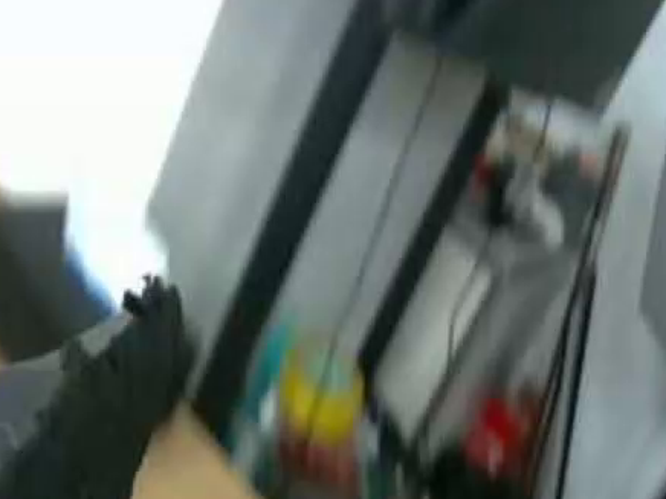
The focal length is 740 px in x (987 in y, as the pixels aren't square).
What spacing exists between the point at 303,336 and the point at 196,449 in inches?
14.21

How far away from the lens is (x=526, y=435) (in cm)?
238.5

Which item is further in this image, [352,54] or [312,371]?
[312,371]

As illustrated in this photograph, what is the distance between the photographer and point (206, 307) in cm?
100.4

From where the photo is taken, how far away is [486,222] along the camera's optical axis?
1833mm

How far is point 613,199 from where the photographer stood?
2451mm

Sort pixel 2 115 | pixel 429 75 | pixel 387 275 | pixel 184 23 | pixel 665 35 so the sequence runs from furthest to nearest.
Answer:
1. pixel 665 35
2. pixel 387 275
3. pixel 429 75
4. pixel 2 115
5. pixel 184 23

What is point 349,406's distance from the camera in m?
1.04

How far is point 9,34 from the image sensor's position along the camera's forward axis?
36.59 inches

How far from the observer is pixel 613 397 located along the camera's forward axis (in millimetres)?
2507

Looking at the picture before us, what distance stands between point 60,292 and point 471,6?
0.50 metres

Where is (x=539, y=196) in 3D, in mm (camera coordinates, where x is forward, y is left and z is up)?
(2180, -625, 121)

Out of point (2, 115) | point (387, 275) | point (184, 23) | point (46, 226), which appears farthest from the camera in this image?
point (387, 275)

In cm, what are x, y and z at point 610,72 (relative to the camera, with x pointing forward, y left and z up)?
(132.9, -51.3, 24.7)

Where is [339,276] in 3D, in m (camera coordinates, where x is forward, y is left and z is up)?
(1.167, -0.014, -0.033)

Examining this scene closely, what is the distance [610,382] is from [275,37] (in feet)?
6.62

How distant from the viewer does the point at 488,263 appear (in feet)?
5.65

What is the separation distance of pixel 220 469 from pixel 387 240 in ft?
1.78

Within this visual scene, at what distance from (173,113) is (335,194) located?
280mm

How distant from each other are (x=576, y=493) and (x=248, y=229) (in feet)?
6.50

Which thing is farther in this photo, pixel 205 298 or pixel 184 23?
pixel 205 298

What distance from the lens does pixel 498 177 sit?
6.250 feet

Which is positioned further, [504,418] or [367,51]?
[504,418]
